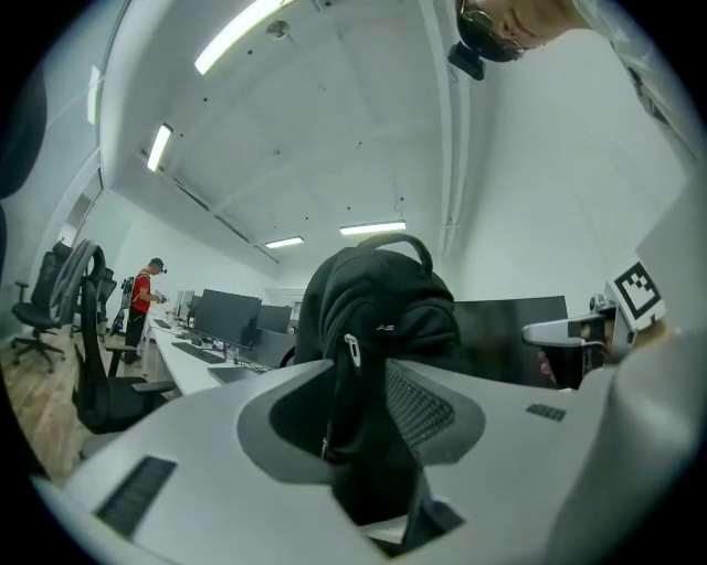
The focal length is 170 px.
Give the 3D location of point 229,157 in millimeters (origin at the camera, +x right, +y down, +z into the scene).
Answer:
(-2138, -2088, 2016)

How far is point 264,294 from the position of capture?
4.618 metres

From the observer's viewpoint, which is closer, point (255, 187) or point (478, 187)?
point (478, 187)

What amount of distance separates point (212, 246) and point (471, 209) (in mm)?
5339

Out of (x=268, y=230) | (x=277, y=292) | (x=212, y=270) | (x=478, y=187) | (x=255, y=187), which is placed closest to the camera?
(x=478, y=187)

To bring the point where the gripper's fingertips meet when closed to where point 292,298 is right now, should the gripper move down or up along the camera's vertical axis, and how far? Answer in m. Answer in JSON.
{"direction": "down", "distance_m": 0.442}

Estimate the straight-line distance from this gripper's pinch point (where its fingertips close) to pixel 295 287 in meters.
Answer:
4.536

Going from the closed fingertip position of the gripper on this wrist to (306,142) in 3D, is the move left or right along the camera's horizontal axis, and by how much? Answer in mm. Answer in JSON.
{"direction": "left", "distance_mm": 696}

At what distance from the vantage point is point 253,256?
4.364m

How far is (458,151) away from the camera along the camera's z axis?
132.7 centimetres

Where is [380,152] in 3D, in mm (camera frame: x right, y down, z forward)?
(329, -1739, 1924)

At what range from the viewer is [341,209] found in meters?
3.069

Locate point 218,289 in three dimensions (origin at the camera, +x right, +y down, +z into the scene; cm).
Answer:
(-331.2, 21.4, 333.8)

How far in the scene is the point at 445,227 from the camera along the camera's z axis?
238.2 centimetres

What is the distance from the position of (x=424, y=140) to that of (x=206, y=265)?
4782 millimetres

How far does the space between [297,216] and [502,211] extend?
3.524 m

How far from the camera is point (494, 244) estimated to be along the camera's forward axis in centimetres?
153.2

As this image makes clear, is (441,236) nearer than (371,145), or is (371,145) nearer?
(371,145)

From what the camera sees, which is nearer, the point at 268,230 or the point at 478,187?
the point at 478,187

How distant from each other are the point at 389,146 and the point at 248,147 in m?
2.131

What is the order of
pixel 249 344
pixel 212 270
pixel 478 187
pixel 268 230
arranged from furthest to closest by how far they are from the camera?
1. pixel 268 230
2. pixel 212 270
3. pixel 478 187
4. pixel 249 344

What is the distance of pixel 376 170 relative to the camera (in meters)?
2.208

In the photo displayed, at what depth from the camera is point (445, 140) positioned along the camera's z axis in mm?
1185

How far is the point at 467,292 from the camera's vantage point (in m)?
2.548

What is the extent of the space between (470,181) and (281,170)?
113.75 inches

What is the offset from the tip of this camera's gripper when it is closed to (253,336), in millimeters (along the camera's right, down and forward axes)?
(-667, 303, 835)

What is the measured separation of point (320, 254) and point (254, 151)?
9.499ft
